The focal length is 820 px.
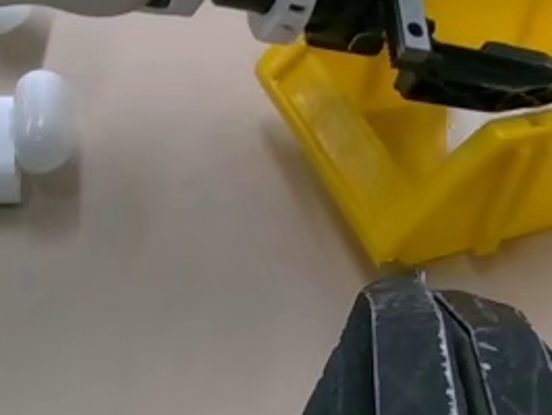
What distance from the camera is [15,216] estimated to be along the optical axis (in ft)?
1.061

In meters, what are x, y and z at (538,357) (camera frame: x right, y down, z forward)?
(0.024, 0.014, 0.071)

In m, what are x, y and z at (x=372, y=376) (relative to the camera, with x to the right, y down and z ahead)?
(0.008, 0.015, 0.070)

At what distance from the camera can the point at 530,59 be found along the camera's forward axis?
290 mm

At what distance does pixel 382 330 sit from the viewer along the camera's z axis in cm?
7.4

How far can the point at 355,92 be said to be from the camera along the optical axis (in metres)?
0.376

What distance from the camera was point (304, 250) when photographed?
32.6 cm

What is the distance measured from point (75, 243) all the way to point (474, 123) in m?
0.176

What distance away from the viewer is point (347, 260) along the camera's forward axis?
32.3 cm

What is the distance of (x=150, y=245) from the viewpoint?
12.60 inches

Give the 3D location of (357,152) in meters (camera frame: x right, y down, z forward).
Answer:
(0.032, -0.021, 0.316)

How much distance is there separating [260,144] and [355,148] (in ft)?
0.206

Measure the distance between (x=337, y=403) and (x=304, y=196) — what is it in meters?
0.280

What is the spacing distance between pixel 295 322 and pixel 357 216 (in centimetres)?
4.6

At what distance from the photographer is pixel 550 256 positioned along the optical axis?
0.343 m

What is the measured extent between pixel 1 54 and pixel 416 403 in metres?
0.362

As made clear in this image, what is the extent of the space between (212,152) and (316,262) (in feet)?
0.239

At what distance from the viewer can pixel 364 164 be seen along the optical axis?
12.26 inches
